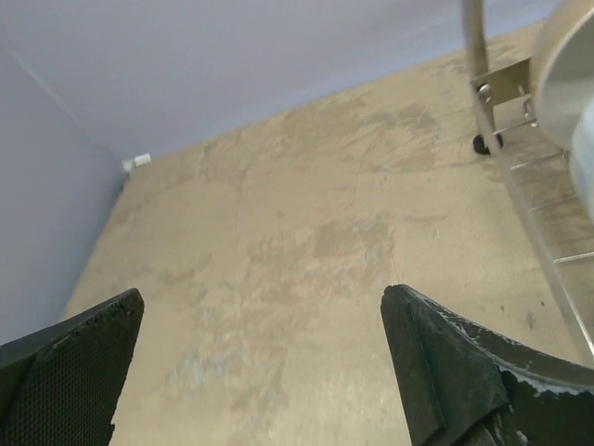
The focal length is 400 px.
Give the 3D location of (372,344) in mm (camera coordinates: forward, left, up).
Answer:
(282, -53, -86)

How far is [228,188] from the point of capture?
477 millimetres

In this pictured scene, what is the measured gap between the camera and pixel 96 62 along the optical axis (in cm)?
53.3

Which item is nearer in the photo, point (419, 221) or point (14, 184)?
point (419, 221)

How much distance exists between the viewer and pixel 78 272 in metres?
0.540

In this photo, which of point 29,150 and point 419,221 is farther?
point 29,150

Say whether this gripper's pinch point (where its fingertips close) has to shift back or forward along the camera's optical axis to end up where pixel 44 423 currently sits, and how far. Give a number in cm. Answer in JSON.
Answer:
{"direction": "back", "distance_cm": 6.1}

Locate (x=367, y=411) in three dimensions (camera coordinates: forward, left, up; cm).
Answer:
(25.6, -4.5, -12.1)

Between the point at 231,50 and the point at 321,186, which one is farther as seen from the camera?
the point at 231,50

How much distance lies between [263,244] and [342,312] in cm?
11.8

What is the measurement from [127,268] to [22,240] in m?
0.145

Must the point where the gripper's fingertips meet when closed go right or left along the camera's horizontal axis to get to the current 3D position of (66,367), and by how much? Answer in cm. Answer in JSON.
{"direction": "left", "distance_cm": 4.6}

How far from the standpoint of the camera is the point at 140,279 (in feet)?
1.444

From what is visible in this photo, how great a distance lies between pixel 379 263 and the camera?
0.323 metres

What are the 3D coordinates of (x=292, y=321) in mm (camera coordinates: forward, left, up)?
(322, 4, -80)

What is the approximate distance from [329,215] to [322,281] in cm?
7.3

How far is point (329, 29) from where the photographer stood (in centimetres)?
47.7

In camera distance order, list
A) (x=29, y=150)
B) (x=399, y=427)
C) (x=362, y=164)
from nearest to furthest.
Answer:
(x=399, y=427) → (x=362, y=164) → (x=29, y=150)

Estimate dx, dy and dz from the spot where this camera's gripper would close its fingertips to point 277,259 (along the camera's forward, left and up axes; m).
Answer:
(0.224, 0.008, -0.008)

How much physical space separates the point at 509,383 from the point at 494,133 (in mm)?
301

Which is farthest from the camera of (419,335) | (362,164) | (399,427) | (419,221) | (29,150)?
(29,150)

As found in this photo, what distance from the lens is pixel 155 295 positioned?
412mm

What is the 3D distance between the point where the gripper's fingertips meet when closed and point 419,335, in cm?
5.5

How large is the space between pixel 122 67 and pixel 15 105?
14.8 cm

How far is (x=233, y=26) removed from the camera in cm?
48.3

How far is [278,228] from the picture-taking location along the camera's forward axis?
398mm
